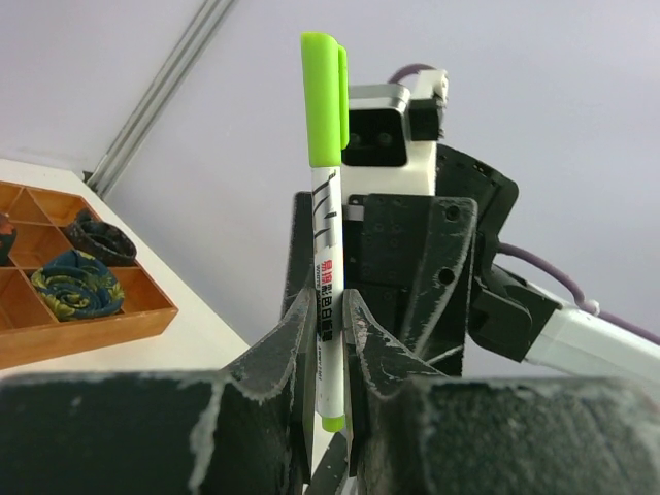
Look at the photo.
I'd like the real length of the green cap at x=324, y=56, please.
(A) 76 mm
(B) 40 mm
B
